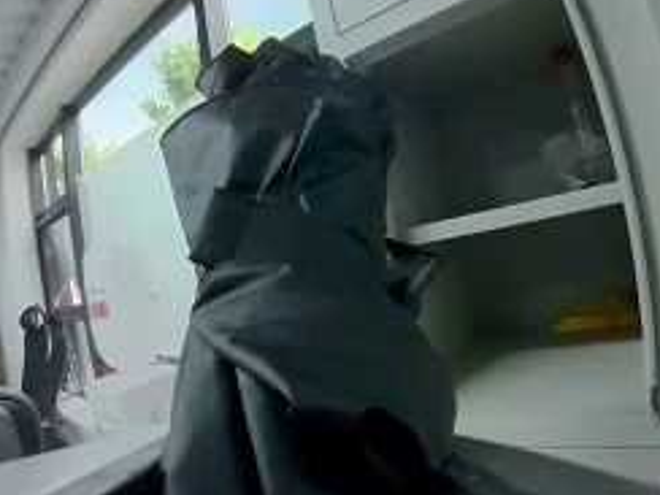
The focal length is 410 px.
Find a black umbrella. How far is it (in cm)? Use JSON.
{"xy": [315, 407], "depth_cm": 7.4}
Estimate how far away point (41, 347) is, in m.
2.140
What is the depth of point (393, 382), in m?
0.082
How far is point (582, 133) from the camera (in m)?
0.533
